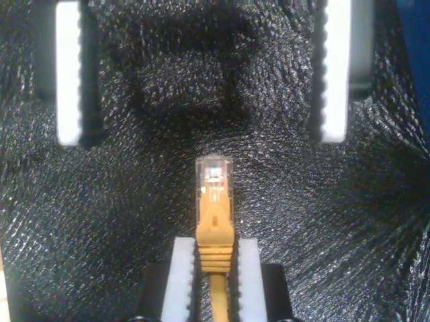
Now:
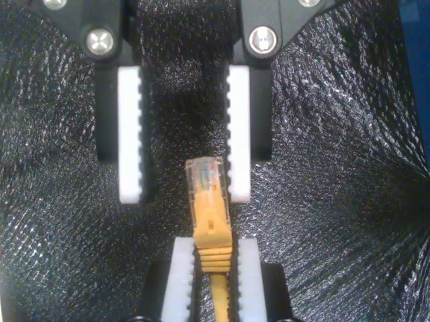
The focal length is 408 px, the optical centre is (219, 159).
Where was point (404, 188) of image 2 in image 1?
[406, 170]
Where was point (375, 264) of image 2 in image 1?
[380, 246]
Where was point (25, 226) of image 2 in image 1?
[30, 221]
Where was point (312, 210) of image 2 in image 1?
[315, 195]
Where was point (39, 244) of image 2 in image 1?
[44, 239]
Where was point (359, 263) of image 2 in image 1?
[364, 246]
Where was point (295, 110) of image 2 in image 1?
[295, 96]
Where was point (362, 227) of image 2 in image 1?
[365, 210]
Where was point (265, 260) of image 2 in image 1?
[271, 246]
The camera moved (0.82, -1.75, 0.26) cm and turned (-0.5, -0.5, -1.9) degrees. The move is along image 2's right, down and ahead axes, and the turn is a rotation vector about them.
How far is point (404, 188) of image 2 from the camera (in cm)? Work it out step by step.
Same point in image 1: (406, 170)
Lens distortion: small
Without the rotation = (406, 170) rotated by (0.5, 0.5, 1.9) degrees = (410, 173)
Parallax in y = 173 - 188 = -15 px
Pixels from centre = 173 - 159 = 14 px
Depth = (focal length × move down - pixels from centre × move ahead) / parallax = (408 × (-1.75) - 14 × 0.26) / (-15) = (-714 - 3.64) / (-15) = -717.64 / (-15) = 47.8 cm
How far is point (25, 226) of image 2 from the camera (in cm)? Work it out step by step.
Same point in image 1: (30, 221)
Lens distortion: small
Without the rotation = (30, 221) rotated by (0.5, 0.5, 1.9) degrees = (33, 211)
Parallax in y = 211 - 226 = -15 px
Pixels from centre = 211 - 159 = 52 px
Depth = (focal length × move down - pixels from centre × move ahead) / parallax = (408 × (-1.75) - 52 × 0.26) / (-15) = (-714 - 13.52) / (-15) = -727.52 / (-15) = 48.5 cm
